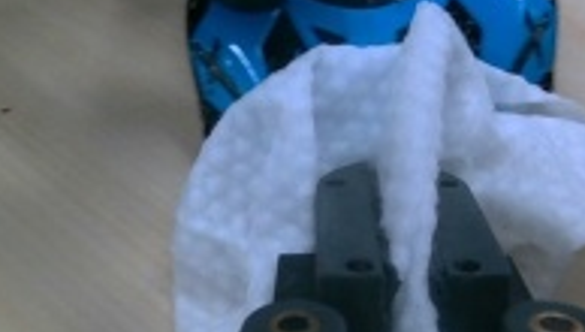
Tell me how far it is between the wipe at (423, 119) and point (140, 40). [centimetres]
About 8.6 centimeters.

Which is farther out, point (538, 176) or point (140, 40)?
Point (140, 40).

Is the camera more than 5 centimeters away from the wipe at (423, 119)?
Yes.

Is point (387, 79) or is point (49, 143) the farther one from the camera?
Point (49, 143).

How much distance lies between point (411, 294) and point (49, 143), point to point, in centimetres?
About 9.2 centimeters.

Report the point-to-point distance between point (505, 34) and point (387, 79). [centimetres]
About 2.2 centimeters.

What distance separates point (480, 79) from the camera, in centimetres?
About 9.2 centimeters.

